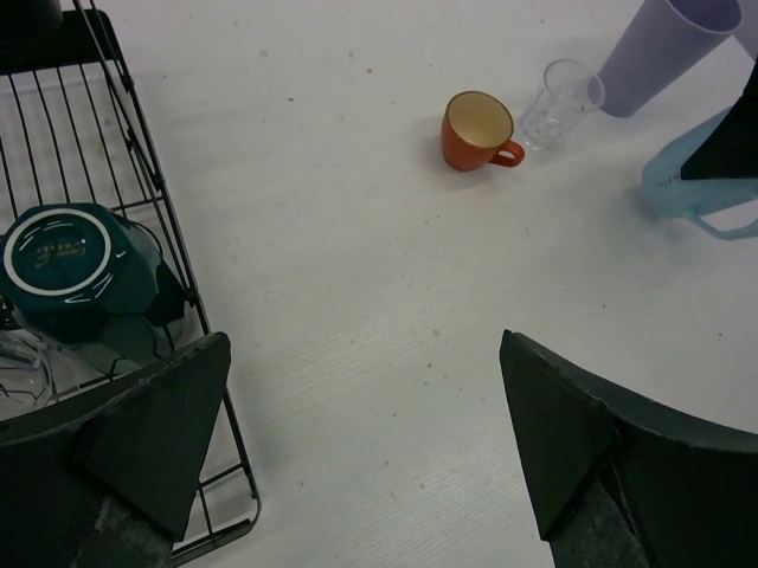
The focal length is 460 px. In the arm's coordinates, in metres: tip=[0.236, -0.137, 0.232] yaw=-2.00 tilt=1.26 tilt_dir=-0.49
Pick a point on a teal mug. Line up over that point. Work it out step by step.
Teal mug: pixel (71, 266)
Spot straight below the gripper: (319, 434)
Offset right in the image: about -0.128 m
Offset up in the image: about 0.059 m
Image right, in the arm's axes = (cos(yaw), sin(yaw)) = (cos(-2.00), sin(-2.00)) = (-0.416, -0.909)
Image up, in the arm's axes = (-sin(yaw), cos(yaw)) = (0.909, -0.416)
Move = offset right * image right + offset up * image up = -0.128 * (-0.416, -0.909) + 0.059 * (0.909, -0.416) = (0.107, 0.092) m
New position = tip + move = (0.236, -0.137) + (0.107, 0.092) = (0.343, -0.045) m
Length of the move = sqrt(0.107^2 + 0.092^2) = 0.141 m
Lined up already (within 0.02 m)? 0.141 >= 0.02, so no
